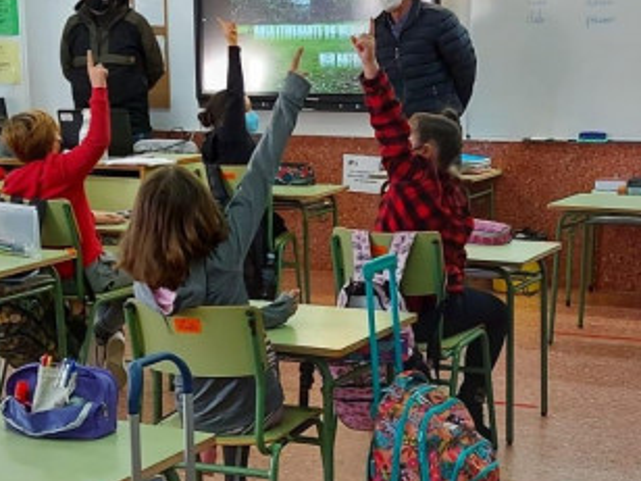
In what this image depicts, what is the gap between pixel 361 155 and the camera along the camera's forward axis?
7.66 metres

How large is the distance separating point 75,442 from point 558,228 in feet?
17.2

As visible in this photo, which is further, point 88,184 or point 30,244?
point 88,184

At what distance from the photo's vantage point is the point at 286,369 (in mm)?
5870

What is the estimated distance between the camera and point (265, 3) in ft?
27.0

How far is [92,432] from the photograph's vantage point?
8.18 feet

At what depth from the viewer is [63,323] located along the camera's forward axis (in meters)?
5.02

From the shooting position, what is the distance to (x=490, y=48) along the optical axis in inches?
301

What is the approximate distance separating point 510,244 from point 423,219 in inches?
33.9

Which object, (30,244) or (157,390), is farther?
(30,244)

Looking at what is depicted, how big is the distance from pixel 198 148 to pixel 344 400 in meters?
4.31

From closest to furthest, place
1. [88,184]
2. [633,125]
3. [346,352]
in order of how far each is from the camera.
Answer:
[346,352]
[88,184]
[633,125]

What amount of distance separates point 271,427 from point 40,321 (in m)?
1.99

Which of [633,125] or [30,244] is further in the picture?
[633,125]

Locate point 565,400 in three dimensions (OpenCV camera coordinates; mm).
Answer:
(989, 648, 5184)

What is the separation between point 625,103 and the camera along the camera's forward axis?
290 inches

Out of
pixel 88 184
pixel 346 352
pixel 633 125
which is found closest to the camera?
pixel 346 352

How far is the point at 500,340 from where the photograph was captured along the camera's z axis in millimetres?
4495

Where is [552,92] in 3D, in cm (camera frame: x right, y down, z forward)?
(134, -84, 752)

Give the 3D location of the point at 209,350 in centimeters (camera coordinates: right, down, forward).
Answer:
(-27, 27, 318)

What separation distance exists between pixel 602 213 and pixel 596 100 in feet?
3.99

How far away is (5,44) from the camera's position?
9.03 meters

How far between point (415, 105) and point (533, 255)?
190 centimetres
